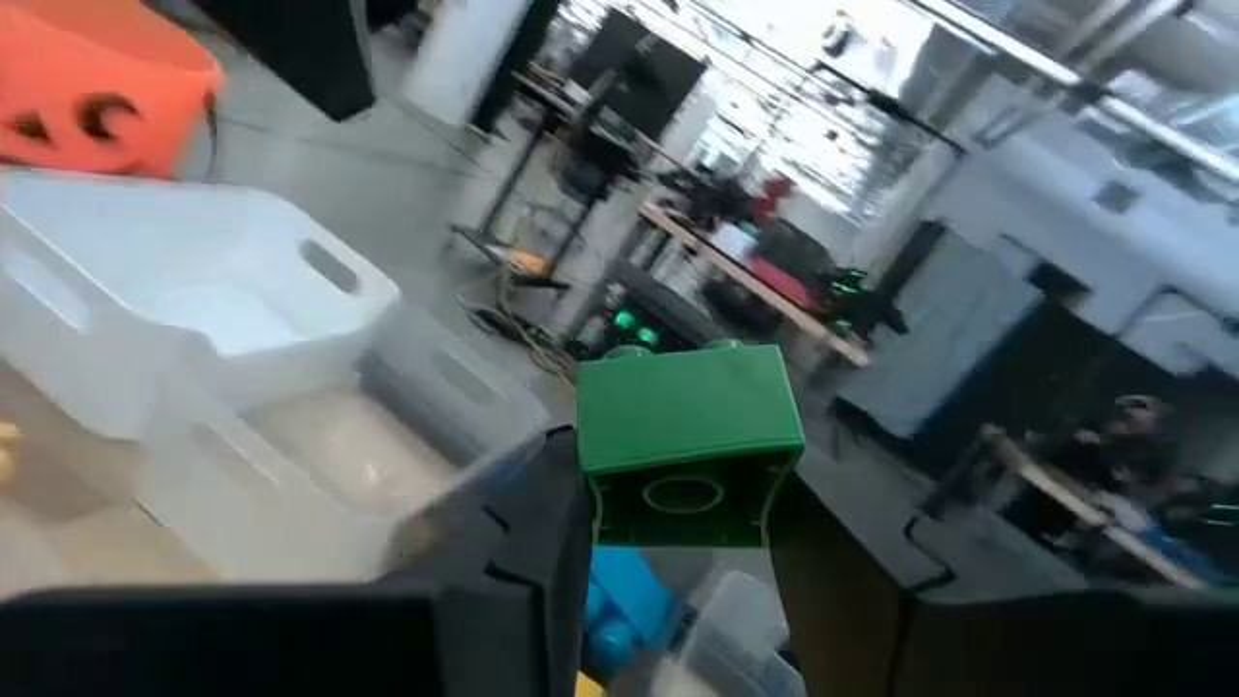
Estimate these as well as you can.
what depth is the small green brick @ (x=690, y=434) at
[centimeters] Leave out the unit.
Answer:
8.9
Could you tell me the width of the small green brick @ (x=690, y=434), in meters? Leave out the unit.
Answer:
0.031
